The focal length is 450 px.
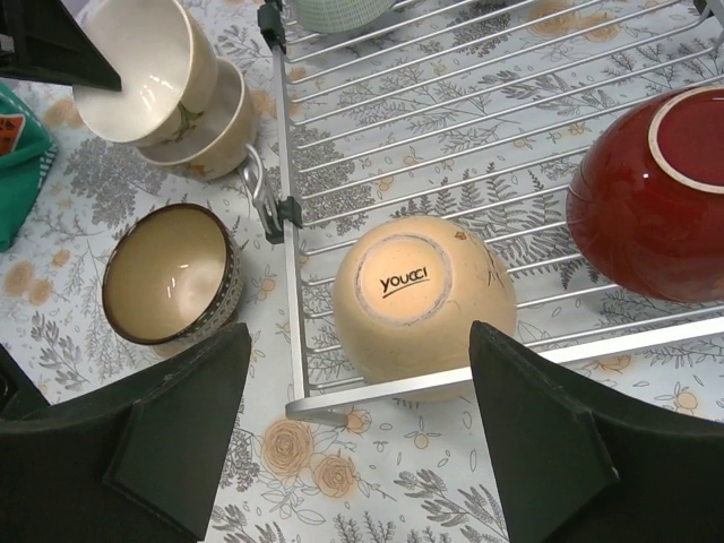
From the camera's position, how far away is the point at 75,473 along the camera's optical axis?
61mm

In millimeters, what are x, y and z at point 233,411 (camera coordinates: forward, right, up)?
(133, -39, -40)

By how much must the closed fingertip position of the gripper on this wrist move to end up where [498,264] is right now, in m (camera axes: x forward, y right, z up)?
(0.092, 0.075, 0.026)

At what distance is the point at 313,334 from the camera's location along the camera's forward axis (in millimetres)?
343

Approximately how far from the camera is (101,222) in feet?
1.49

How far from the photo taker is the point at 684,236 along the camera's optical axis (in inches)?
8.05

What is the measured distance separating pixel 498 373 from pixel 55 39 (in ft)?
1.25

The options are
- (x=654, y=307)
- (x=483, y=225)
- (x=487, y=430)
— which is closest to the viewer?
(x=487, y=430)

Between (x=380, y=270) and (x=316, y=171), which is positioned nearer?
(x=380, y=270)

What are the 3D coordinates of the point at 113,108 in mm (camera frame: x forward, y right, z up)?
(362, -205, 139)

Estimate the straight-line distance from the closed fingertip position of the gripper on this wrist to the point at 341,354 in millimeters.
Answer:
186

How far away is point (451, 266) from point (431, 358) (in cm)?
4.5

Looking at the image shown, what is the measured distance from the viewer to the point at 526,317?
11.86 inches

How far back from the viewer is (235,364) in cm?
13.5

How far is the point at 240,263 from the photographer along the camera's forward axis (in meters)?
0.34

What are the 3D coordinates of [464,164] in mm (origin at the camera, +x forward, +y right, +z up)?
(354, 81, 89)

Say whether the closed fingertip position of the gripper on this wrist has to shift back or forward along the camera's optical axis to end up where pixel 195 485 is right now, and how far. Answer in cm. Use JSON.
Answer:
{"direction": "back", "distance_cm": 4.7}

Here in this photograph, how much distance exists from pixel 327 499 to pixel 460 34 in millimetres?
401

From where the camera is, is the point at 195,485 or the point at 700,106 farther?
the point at 700,106

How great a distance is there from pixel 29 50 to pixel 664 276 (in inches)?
16.55

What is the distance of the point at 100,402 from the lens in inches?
3.19

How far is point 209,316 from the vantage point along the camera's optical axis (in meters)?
0.31

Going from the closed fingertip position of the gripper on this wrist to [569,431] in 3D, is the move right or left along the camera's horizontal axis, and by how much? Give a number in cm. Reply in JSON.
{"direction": "right", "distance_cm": 3.8}

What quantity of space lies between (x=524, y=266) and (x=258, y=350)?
0.689 ft

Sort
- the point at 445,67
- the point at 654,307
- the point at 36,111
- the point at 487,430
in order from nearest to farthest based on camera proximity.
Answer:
the point at 487,430 → the point at 654,307 → the point at 445,67 → the point at 36,111

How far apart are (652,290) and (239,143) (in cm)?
31.9

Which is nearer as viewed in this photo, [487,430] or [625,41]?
[487,430]
